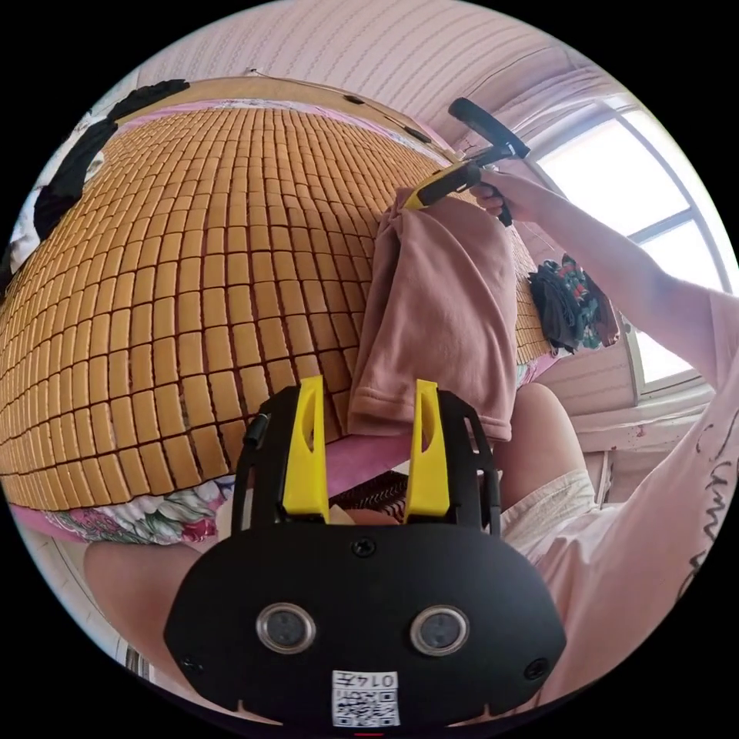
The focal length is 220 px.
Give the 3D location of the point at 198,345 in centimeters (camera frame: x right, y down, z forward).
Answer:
(-13.5, -2.5, 13.4)

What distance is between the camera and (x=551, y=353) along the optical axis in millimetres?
555

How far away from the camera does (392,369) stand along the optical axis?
17.7 cm

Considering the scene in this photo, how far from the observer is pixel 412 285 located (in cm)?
18.3

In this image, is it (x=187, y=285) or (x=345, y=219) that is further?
(x=345, y=219)

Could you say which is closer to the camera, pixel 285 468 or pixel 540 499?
pixel 285 468

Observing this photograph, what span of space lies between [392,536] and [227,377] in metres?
0.154

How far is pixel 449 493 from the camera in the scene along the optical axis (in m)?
0.065

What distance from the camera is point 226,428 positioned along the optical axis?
13.4 centimetres

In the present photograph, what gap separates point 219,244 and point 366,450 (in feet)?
0.790

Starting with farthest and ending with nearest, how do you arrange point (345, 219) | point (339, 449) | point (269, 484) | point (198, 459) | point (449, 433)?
1. point (345, 219)
2. point (339, 449)
3. point (198, 459)
4. point (449, 433)
5. point (269, 484)

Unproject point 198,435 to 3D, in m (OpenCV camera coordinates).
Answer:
(-0.124, 0.041, 0.122)

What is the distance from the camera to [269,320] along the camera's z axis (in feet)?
0.545

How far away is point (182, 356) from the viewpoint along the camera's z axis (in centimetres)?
12.6

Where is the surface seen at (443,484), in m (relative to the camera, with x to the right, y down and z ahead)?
(0.024, 0.037, 0.068)

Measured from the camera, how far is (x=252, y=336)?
0.157 meters

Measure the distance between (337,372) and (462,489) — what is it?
0.142 metres

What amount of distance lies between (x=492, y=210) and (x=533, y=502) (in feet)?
1.369

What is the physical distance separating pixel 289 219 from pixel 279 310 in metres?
0.122

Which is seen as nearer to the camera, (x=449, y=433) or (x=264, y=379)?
(x=449, y=433)

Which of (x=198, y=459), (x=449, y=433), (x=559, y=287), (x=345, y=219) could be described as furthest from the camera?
(x=559, y=287)

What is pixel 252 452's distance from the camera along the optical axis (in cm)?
7.4

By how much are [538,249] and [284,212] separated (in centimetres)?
167.3
